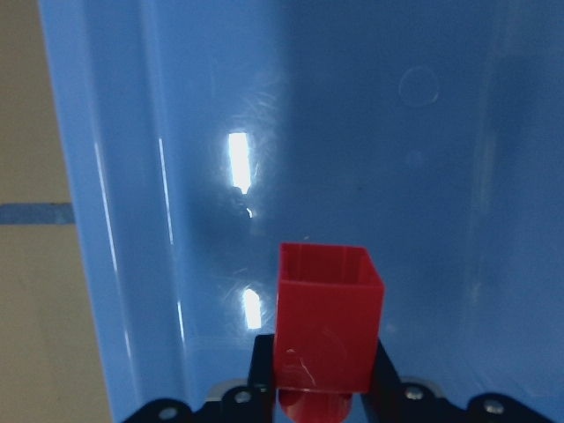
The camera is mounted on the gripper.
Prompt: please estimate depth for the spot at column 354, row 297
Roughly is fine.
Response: 12 centimetres.

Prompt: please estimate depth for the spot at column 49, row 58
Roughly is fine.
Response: 13 centimetres.

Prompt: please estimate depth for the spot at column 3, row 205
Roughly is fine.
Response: 18 centimetres.

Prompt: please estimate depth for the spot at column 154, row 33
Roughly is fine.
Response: 16 centimetres.

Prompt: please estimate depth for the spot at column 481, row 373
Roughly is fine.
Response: 20 centimetres.

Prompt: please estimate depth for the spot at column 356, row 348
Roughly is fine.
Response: 13 centimetres.

